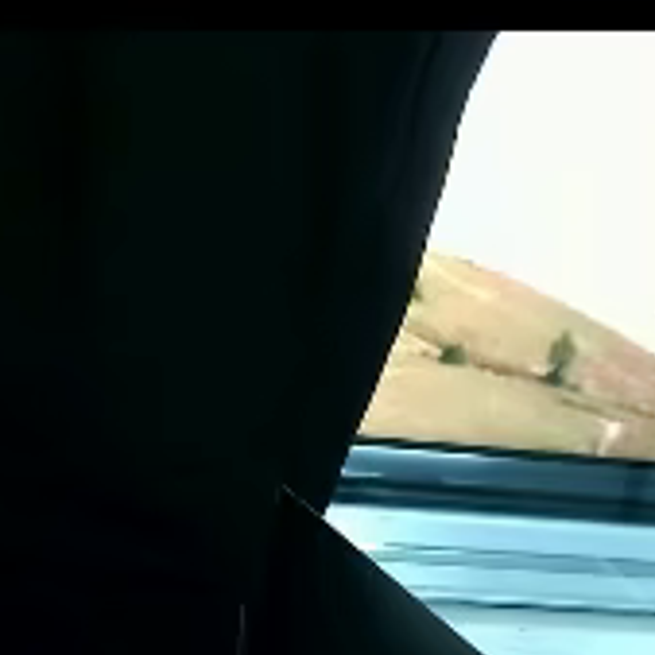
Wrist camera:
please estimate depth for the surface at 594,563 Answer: Close to 376 millimetres.
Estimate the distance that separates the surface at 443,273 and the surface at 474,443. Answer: 71 millimetres
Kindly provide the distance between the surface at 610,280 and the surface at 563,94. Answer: They're about 72 millimetres apart.
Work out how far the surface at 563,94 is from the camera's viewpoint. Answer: About 338 millimetres from the camera.
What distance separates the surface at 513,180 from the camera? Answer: 342 millimetres from the camera.
